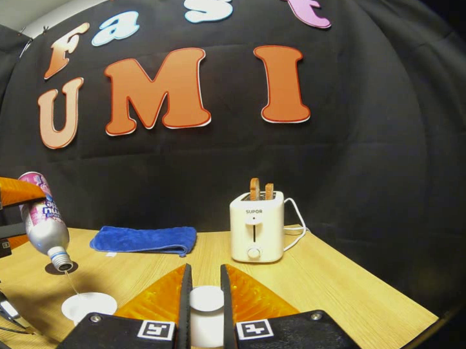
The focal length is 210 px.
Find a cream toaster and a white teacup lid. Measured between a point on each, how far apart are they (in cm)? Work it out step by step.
Cream toaster: at (257, 226), depth ≈ 41.1 cm
White teacup lid: at (206, 297), depth ≈ 10.2 cm
Difference across the image ≈ 11.8 cm
Depth difference = 41.1 − 10.2 = 30.9 cm
Total distance = √(difference across the image² + depth difference²) = √(11.8² + 30.9²) = 33.1 cm
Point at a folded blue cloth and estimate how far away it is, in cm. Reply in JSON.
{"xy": [144, 240], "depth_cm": 60.4}
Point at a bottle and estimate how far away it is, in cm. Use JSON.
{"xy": [45, 222], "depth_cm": 21.5}
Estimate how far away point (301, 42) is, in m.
0.504
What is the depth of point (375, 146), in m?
0.448
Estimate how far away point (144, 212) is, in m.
0.698
